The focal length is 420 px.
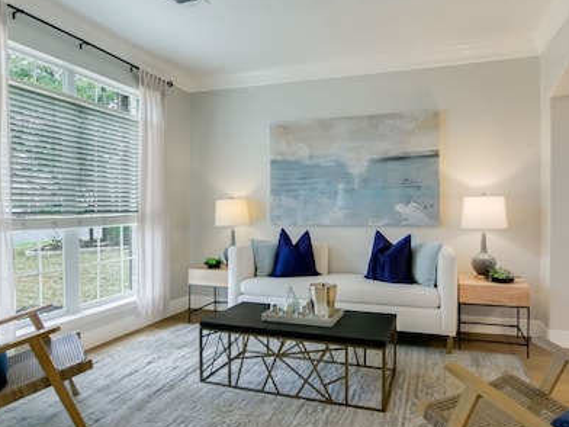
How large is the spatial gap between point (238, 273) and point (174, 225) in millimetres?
1153

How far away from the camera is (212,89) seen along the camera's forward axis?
16.1ft

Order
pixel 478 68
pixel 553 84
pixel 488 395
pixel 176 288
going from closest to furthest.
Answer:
pixel 488 395 → pixel 553 84 → pixel 478 68 → pixel 176 288

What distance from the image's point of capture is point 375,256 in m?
3.96

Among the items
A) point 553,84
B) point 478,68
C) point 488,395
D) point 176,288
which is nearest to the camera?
point 488,395

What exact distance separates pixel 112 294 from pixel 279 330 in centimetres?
213

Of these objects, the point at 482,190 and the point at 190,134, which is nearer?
the point at 482,190

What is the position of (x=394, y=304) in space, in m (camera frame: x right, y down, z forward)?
(0.94, 0.77, 3.60)

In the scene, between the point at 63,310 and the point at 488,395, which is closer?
the point at 488,395

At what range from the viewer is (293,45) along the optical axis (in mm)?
3940

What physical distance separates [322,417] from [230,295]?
1878 mm

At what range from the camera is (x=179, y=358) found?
3.34 meters

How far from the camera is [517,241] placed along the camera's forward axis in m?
3.93

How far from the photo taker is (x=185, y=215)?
4933 millimetres

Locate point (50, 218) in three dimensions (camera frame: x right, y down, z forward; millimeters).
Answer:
(-1840, 36, 3256)

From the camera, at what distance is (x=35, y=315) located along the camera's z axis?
2538 millimetres

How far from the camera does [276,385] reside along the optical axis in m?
2.82

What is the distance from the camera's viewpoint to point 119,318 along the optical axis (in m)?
3.94

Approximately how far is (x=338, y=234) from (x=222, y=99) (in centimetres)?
210

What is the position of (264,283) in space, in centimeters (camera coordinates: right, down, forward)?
(-19, 66, 397)

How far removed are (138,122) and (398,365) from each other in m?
3.26

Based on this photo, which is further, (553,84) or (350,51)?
(350,51)

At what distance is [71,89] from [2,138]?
0.90 meters
